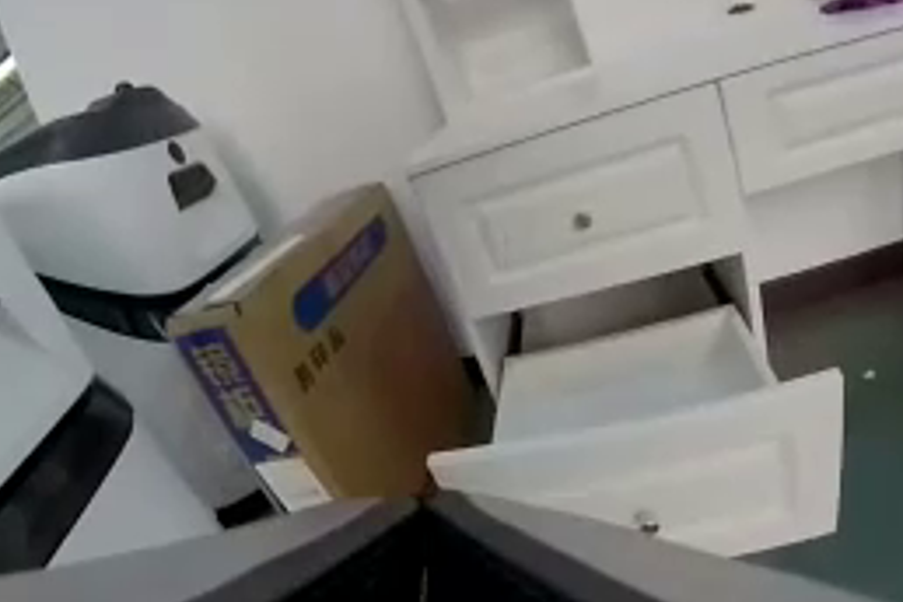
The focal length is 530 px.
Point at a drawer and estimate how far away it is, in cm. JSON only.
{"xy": [614, 197], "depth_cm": 61.7}
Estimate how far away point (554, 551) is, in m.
0.076
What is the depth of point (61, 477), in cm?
50.8
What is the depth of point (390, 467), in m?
0.913
